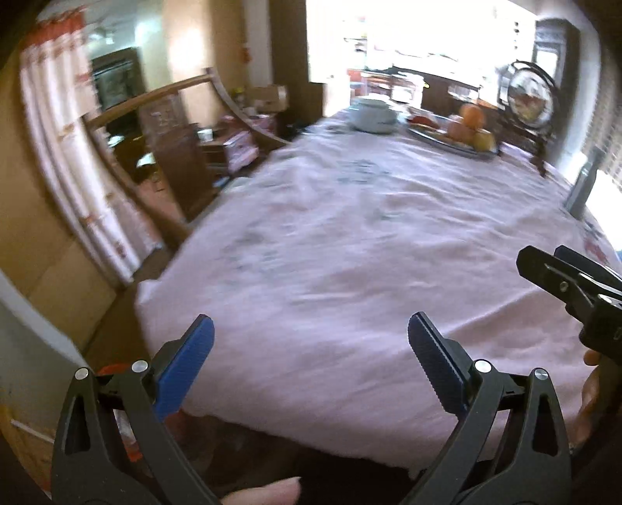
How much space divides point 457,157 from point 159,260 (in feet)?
5.822

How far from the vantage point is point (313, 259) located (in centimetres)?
25.8

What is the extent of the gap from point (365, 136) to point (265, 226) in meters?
0.399

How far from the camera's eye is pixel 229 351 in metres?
0.175

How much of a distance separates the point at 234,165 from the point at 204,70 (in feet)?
3.344

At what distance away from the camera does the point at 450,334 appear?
0.185m

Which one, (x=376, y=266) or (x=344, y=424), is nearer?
(x=344, y=424)

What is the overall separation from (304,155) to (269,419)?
399 millimetres

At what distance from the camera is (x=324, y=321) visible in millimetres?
204

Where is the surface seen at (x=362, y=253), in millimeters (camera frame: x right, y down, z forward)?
(57, 6, 265)

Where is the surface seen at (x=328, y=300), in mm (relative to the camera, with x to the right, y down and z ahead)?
(16, 49, 223)

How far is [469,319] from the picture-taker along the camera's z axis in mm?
197

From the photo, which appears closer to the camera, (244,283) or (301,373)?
(301,373)

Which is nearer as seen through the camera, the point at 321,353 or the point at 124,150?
the point at 321,353

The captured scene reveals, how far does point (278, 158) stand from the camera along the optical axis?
42.4 centimetres

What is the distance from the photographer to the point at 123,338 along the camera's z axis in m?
0.975

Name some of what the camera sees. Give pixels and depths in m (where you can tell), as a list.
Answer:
- dark stand (531, 100)
- wooden chair (171, 128): 0.612 m
- white lidded bowl (374, 113): 0.521 m
- pink cloth (369, 240): 0.279 m

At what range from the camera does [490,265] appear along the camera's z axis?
24.7 cm
